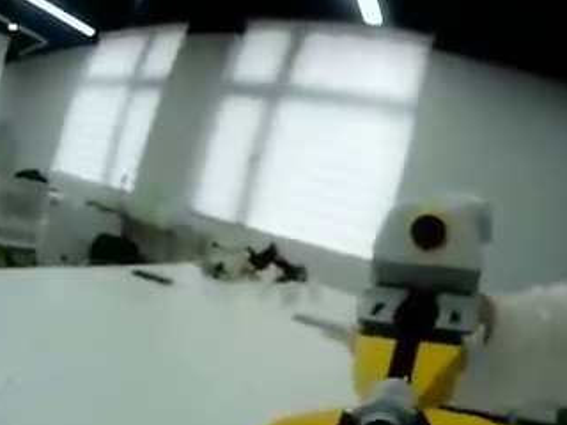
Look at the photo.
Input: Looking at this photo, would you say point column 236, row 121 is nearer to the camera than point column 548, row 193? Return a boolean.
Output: False
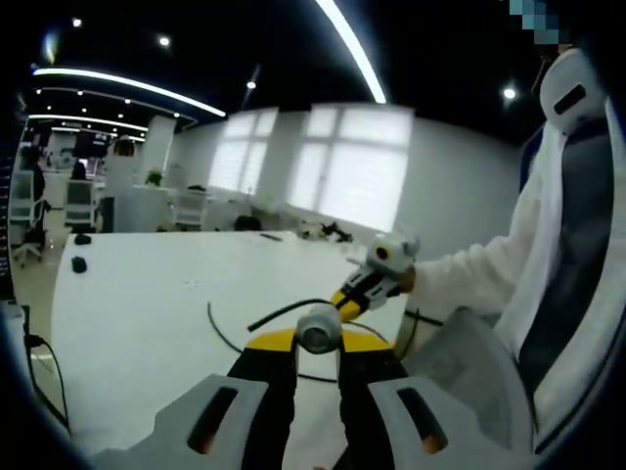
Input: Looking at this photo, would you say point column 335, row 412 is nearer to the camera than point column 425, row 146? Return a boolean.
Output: True
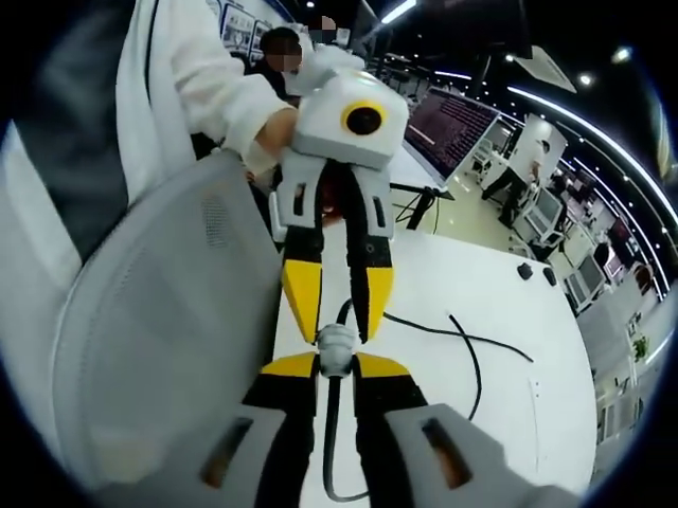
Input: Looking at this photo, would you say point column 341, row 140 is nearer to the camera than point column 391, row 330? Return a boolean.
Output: True
